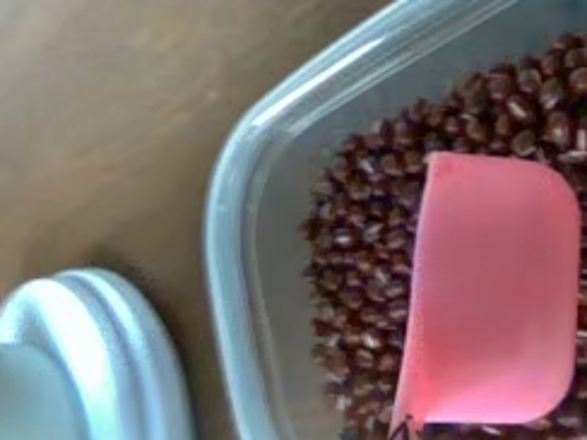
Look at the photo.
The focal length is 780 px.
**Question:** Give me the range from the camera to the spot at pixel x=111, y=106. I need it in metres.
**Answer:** 0.429 m

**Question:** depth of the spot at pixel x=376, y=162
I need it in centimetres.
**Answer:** 21.0 cm

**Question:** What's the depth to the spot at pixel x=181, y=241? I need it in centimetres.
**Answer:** 37.7 cm

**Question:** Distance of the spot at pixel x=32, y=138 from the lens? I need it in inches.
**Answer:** 19.8 in

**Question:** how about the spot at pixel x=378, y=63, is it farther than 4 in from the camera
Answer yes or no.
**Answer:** yes

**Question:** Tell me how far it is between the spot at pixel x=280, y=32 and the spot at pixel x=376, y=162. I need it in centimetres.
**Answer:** 13.1 cm

